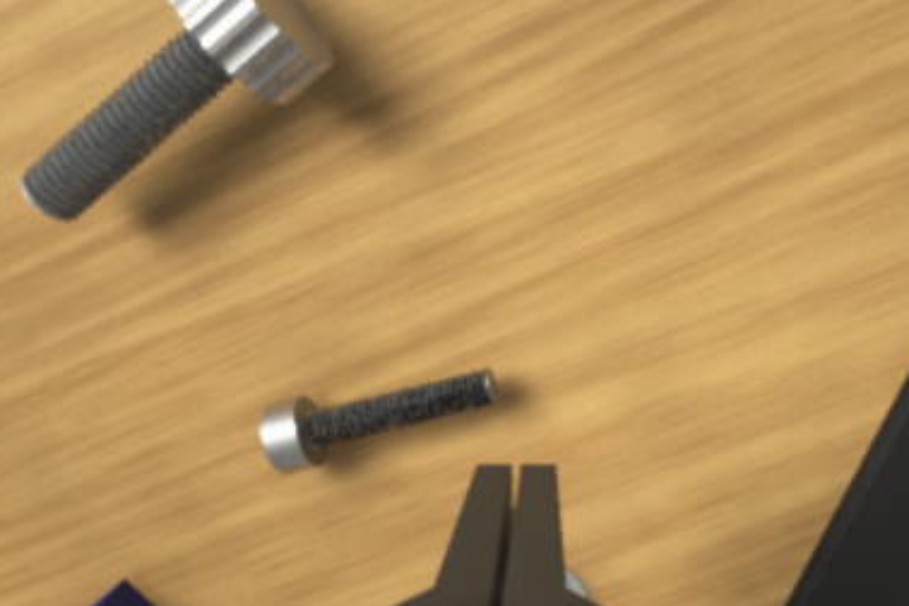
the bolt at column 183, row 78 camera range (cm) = 16
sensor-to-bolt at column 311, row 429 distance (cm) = 19
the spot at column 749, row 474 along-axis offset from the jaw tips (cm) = 6
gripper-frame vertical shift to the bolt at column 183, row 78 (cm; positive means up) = 6
